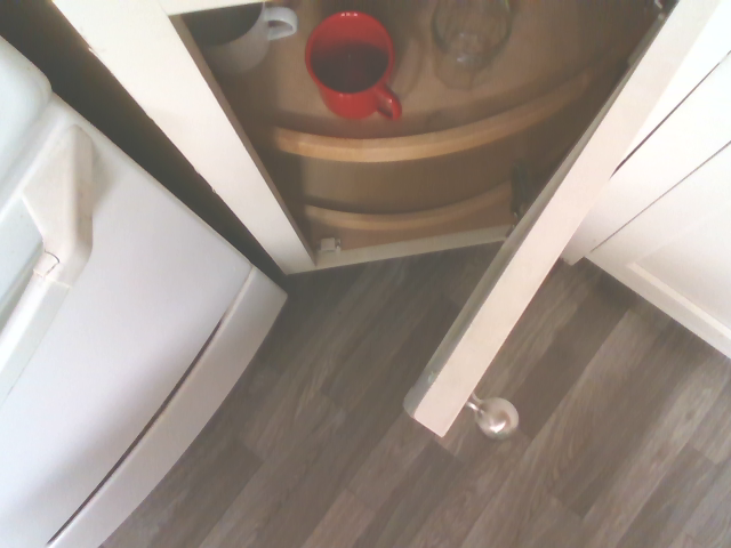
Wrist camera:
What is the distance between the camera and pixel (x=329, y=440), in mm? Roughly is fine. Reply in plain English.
From the viewpoint of this photo, pixel (x=329, y=440) is 1151 mm away.
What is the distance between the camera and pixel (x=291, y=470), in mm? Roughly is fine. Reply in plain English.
From the viewpoint of this photo, pixel (x=291, y=470) is 1146 mm away.
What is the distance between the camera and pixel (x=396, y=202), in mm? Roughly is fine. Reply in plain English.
From the viewpoint of this photo, pixel (x=396, y=202) is 1068 mm away.
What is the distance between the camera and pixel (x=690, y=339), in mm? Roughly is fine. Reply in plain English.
From the viewpoint of this photo, pixel (x=690, y=339) is 1157 mm away.
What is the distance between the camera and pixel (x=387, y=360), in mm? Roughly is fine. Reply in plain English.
From the viewpoint of this photo, pixel (x=387, y=360) is 1167 mm away.
